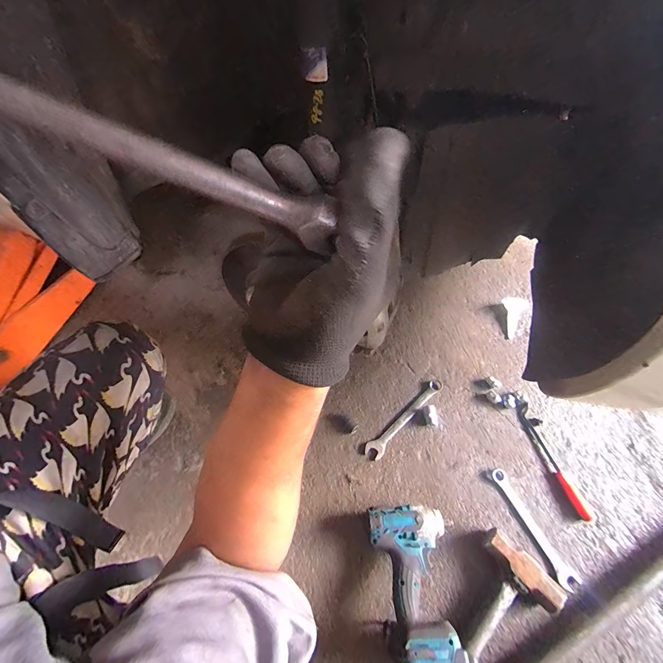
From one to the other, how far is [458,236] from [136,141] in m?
0.571

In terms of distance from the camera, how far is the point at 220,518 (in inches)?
10.16

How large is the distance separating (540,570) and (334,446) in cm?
39.5

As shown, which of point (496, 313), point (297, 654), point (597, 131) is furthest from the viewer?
point (496, 313)

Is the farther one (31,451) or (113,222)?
(113,222)

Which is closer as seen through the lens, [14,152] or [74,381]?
[74,381]

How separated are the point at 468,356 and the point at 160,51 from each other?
0.766 meters

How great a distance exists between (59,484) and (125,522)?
36.9cm

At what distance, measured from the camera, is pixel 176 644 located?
202 mm

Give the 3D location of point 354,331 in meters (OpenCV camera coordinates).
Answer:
(0.012, 0.000, 0.167)

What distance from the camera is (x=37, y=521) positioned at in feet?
1.072

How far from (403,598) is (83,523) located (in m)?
0.453

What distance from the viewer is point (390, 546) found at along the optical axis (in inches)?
21.32

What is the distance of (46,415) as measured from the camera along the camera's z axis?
326 millimetres

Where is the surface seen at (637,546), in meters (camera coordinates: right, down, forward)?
(0.540, 0.379, 0.578)

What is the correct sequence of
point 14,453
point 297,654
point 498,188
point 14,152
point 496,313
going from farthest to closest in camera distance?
point 496,313 → point 498,188 → point 14,152 → point 14,453 → point 297,654

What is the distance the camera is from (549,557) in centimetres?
57.3

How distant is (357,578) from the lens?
0.566 metres

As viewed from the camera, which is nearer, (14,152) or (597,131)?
(14,152)

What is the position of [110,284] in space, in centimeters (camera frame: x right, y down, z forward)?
(-59.1, -12.5, 87.9)

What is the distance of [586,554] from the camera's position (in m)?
0.578

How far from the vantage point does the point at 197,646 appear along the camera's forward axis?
0.670 ft

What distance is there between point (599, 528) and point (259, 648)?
25.91 inches
